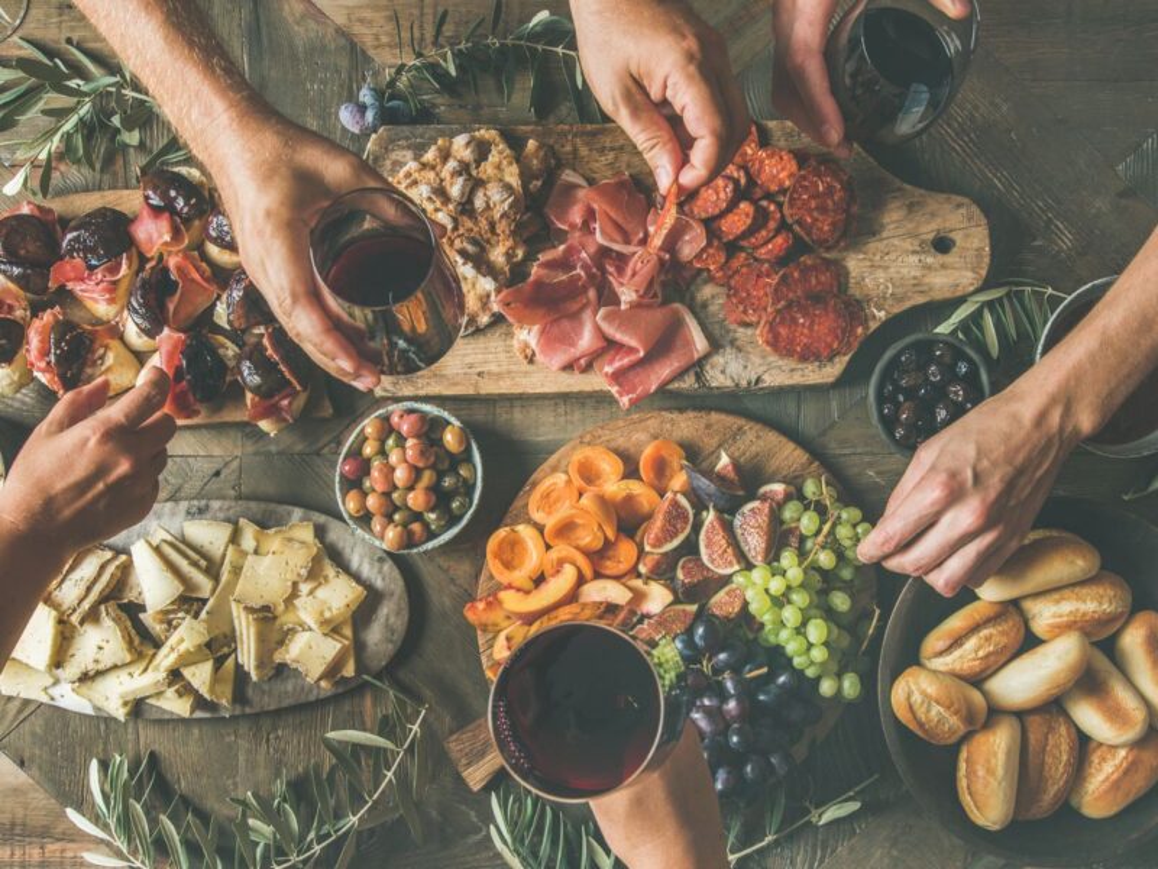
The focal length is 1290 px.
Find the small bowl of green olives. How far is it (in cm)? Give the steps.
Location: (408, 477)
Edges: (378, 545), (440, 409)
Span in the image = √((440 − 378)² + (545 − 409)²) = 149 px
Actual span ≈ 10.2 cm
Depth = focal length × actual span / span in the image = 1290 × 10.2 / 149 = 88.3 cm
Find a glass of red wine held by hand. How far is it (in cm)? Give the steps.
Location: (581, 711)
Edges: (488, 714), (683, 710)
Span in the image = √((683 − 488)² + (714 − 710)²) = 195 px
Actual span ≈ 9.7 cm
Depth = focal length × actual span / span in the image = 1290 × 9.7 / 195 = 64.2 cm
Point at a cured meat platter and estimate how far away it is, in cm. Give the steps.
Location: (872, 257)
Edges: (385, 383), (989, 257)
Span in the image = √((989 − 385)² + (383 − 257)²) = 617 px
Actual span ≈ 42.2 cm
Depth = focal length × actual span / span in the image = 1290 × 42.2 / 617 = 88.2 cm
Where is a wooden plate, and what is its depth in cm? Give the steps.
Location: (342, 551)
Edges: (130, 609), (408, 606)
Span in the image = √((408 − 130)² + (609 − 606)²) = 278 px
Actual span ≈ 19.3 cm
Depth = focal length × actual span / span in the image = 1290 × 19.3 / 278 = 89.6 cm
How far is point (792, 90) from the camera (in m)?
0.825
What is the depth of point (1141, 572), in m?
0.812
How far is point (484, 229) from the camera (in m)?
0.877
